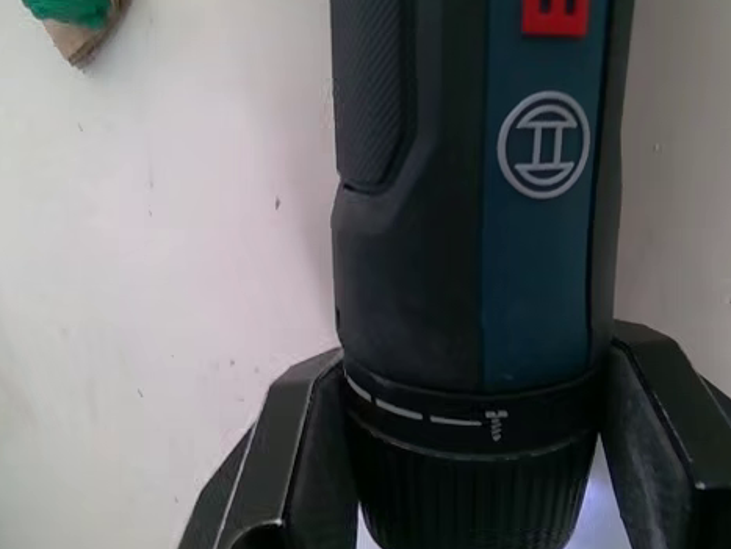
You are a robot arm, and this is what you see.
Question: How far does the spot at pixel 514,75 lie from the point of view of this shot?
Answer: 0.064 m

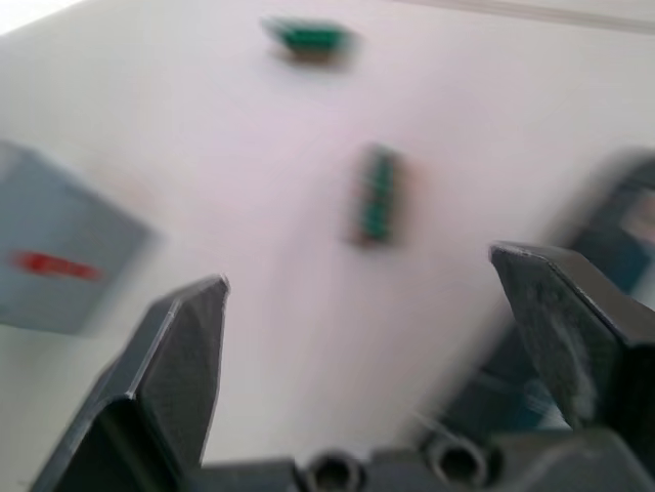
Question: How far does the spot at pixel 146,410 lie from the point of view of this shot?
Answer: 0.061 m

